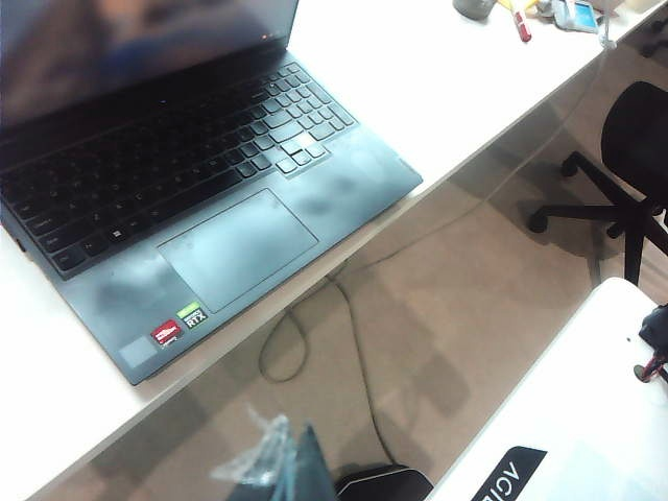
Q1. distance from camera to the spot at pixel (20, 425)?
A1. Maybe 0.315 m.

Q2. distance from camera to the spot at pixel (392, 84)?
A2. Maybe 0.635 m.

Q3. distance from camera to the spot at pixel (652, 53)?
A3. Maybe 2.703 m.

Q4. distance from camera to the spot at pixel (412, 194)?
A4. Maybe 0.537 m.

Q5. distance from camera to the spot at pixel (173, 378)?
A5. Maybe 0.358 m.

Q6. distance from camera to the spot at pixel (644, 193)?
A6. Maybe 1.425 m.

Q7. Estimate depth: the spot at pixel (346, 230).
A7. Close to 0.457 m.

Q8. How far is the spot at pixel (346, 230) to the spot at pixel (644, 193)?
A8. Around 1.331 m.

